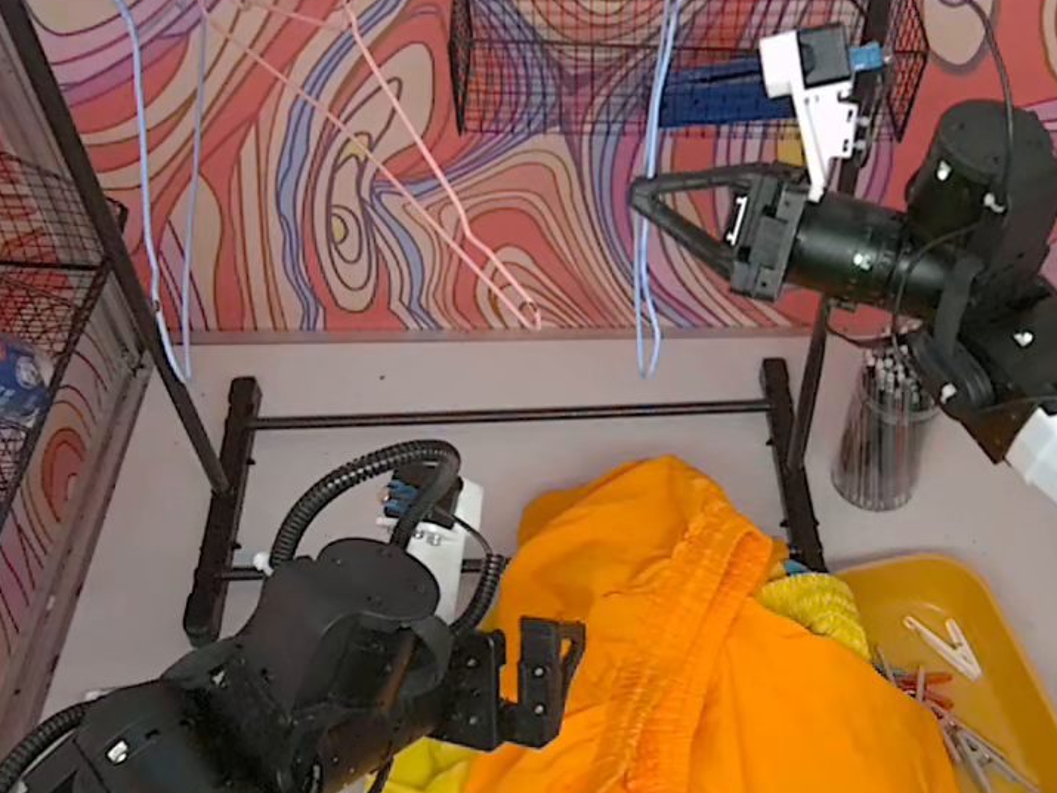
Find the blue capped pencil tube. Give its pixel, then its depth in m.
(6, 378), 0.766 m
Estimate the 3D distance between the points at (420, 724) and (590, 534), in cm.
33.6
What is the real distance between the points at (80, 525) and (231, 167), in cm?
39.8
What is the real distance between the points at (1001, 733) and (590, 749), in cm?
39.4
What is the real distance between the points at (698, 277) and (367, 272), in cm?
36.9
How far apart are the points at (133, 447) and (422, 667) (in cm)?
71.3
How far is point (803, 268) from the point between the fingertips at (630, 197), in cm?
11.2
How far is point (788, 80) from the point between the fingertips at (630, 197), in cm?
11.2
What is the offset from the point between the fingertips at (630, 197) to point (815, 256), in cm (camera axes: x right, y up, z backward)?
10.1, -4.1, 3.8
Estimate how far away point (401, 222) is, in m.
1.149
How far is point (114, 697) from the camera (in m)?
0.462
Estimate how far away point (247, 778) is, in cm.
44.8
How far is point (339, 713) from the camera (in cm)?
47.3
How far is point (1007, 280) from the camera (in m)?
0.566
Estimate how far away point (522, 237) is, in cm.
116.0
